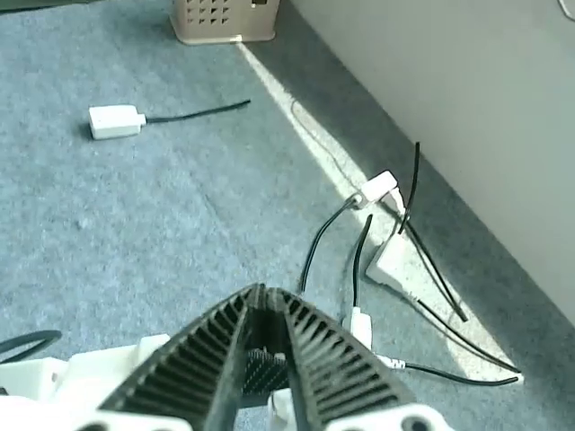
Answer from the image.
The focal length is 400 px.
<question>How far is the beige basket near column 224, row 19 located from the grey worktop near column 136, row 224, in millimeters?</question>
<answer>308 millimeters.</answer>
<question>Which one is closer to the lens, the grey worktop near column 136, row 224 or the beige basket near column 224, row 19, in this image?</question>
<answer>The grey worktop.</answer>
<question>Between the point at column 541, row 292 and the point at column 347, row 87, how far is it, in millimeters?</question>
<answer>360 millimeters.</answer>
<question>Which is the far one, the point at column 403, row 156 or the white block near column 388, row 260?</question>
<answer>The point at column 403, row 156.</answer>
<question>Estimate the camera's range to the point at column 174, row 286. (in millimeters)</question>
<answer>374 millimeters.</answer>
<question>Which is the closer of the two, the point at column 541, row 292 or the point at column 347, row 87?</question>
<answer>The point at column 541, row 292.</answer>
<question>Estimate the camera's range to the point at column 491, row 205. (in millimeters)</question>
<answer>485 millimeters.</answer>
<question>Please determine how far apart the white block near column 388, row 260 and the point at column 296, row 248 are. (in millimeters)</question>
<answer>96 millimeters.</answer>
